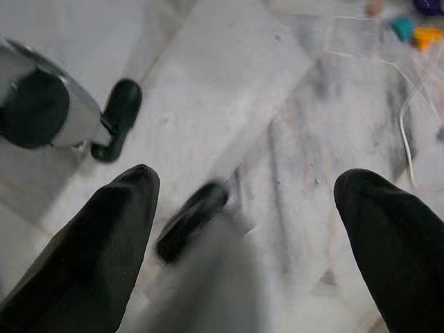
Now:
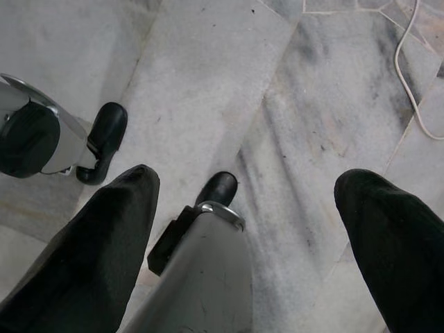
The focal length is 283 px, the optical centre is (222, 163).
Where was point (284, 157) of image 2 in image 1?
[278, 183]
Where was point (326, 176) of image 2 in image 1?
[314, 209]
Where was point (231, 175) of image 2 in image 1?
[222, 190]
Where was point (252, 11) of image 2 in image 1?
[277, 38]
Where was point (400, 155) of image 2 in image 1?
hidden
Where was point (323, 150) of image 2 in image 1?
[316, 184]
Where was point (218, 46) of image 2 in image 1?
[237, 63]
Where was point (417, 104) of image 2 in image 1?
[412, 159]
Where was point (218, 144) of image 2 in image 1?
[217, 158]
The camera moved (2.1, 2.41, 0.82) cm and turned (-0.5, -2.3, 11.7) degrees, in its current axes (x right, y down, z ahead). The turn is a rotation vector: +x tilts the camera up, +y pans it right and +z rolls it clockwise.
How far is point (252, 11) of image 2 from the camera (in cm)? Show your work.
Same point in image 1: (277, 38)
Lens distortion: small
Corrected for the turn = (277, 38) rotated by (0.5, 2.3, -11.7) degrees = (262, 24)
Disparity in y = 24 - 11 = 13 px
Pixels from centre = 24 - 163 = -139 px
Depth = (focal length * move down - pixels from centre * move ahead) / disparity = (283 * 2.41 - (-139) * 0.82) / 13 = (682.03 - (-113.98)) / 13 = 796.01 / 13 = 61.2 cm
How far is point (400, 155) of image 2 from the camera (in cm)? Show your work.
Same point in image 1: hidden, so can't triangulate
Depth ~ 63.1 cm
